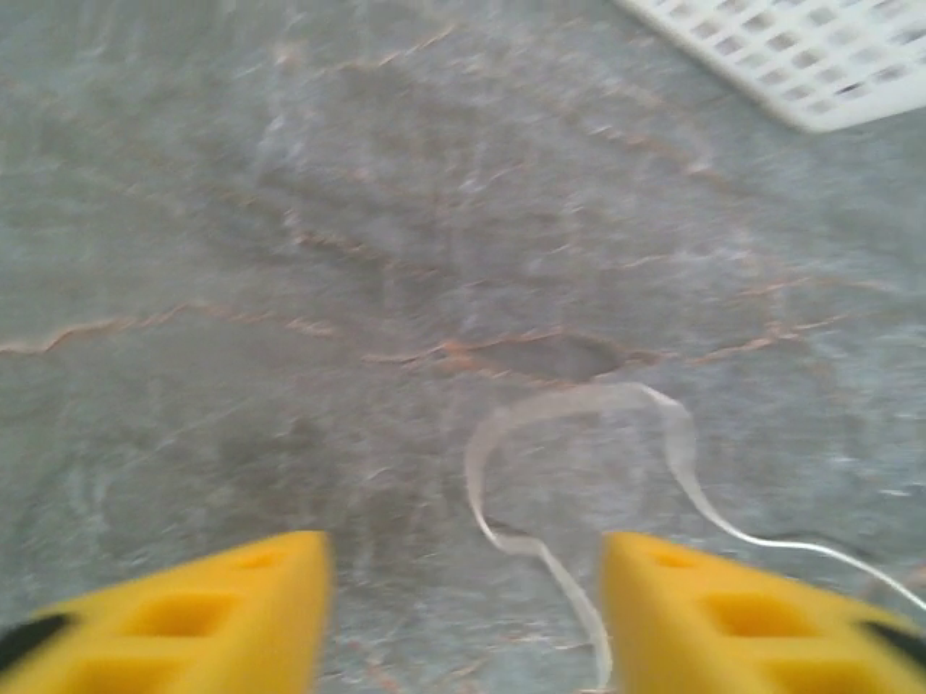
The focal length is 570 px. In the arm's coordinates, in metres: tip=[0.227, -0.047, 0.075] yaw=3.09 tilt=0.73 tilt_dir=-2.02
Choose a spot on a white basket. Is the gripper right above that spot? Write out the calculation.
White basket: at (828, 64)
Where the gripper would land: (385, 524)
Gap right in the image: about 0.137 m
Gap up in the image: about 0.144 m
Image right, in the arm's axes = (cos(yaw), sin(yaw)) = (cos(3.09), sin(3.09)) = (-0.999, 0.052)
Image up, in the arm's axes = (-sin(yaw), cos(yaw)) = (-0.052, -0.999)
Move = gap right * image right + gap up * image up = 0.137 * (-0.999, 0.052) + 0.144 * (-0.052, -0.999) = (-0.144, -0.137) m
Target = tip + move = (0.227, -0.047) + (-0.144, -0.137) = (0.083, -0.184) m
Length of the move = sqrt((-0.144)^2 + (-0.137)^2) = 0.199 m
Lined up (within 0.02 m)? 0.199 >= 0.02, so no
